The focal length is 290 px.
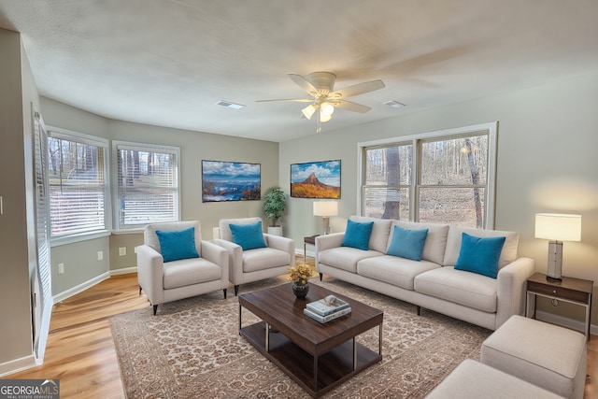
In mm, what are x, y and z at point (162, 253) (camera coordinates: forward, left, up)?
(3654, 1707, -676)

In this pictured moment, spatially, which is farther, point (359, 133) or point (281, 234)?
point (281, 234)

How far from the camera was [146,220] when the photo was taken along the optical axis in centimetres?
503

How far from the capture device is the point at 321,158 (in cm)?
575

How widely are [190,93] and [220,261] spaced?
204 cm

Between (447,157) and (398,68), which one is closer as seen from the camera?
(398,68)

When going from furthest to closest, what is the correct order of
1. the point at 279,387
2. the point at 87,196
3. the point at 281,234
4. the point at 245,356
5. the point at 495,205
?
the point at 281,234
the point at 87,196
the point at 495,205
the point at 245,356
the point at 279,387

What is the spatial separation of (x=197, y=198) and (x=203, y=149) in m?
0.94

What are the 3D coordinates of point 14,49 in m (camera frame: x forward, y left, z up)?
(2.16, 2.10, 1.11)

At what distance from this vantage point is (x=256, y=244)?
435cm

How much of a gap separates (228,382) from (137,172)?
4.00 metres

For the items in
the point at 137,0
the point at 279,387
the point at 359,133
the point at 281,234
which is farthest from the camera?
the point at 281,234

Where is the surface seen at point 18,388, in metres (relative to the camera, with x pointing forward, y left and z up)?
(2.00, 1.92, -1.29)

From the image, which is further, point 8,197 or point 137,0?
point 8,197

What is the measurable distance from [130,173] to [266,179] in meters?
2.71

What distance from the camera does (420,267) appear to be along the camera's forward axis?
3.41 m

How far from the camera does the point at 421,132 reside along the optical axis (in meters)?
4.24

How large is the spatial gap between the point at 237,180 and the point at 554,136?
16.5ft

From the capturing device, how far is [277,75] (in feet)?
9.45

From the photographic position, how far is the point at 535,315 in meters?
3.21

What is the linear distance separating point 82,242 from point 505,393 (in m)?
4.79

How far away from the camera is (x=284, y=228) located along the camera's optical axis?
671cm

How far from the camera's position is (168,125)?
5109 millimetres
